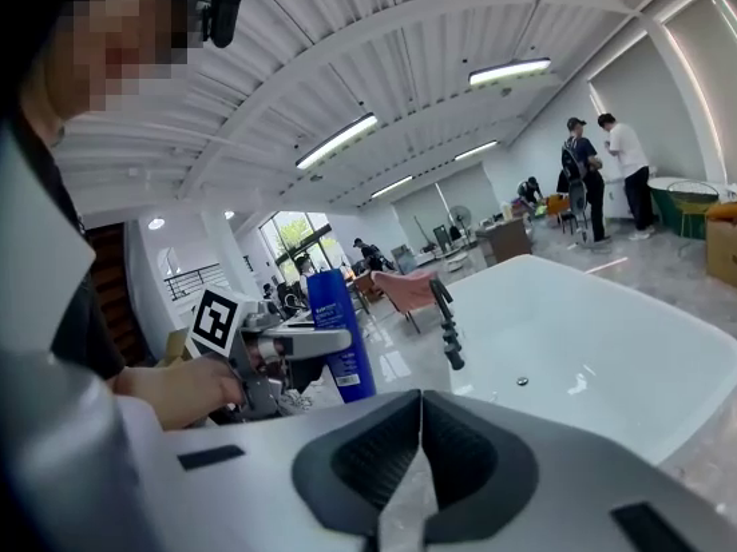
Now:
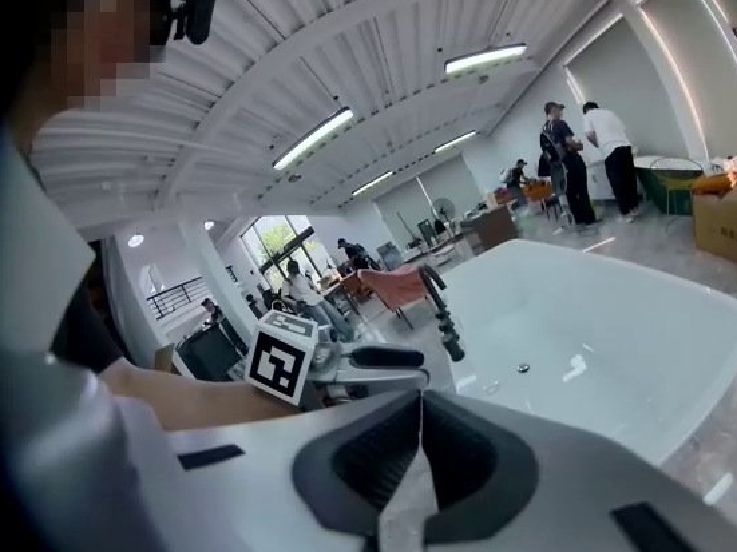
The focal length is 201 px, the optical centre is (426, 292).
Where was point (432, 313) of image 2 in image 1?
[439, 320]
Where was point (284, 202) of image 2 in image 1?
[304, 199]
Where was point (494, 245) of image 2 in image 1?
[504, 258]
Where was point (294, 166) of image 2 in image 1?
[317, 166]
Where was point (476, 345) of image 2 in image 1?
[476, 357]
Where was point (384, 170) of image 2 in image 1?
[404, 174]
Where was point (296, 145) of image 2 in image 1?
[320, 146]
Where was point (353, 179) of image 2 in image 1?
[373, 181]
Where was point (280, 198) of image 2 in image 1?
[300, 195]
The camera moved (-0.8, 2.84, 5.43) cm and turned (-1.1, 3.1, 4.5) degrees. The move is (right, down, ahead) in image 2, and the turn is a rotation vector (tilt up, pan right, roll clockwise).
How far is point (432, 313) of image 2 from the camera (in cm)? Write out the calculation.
Match in image 1: (439, 320)
Lens distortion: small
Corrected for the turn = (439, 320) rotated by (1.1, -3.1, -4.5) degrees = (430, 315)
Disparity in x = 430 - 432 = -2 px, too small to triangulate
Depth by eye ≈ 252.6 cm
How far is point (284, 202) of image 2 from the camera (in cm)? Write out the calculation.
Match in image 1: (304, 199)
Lens distortion: too large to triangulate
Depth by eye ≈ 349.1 cm
